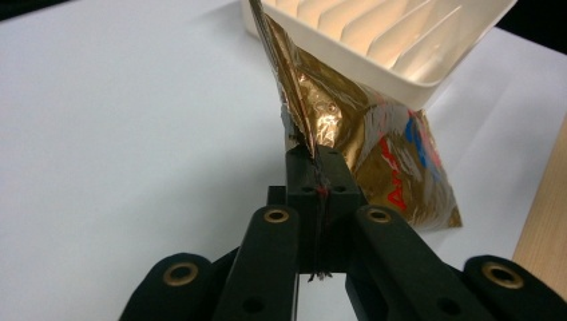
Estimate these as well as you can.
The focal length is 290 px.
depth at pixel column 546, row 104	30.4 cm
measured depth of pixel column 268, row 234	6.7 cm
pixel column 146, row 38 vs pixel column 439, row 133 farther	Pixel column 146, row 38
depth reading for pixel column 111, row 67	28.1 cm
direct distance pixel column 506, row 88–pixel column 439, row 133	12.2 cm
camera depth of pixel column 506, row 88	31.4 cm
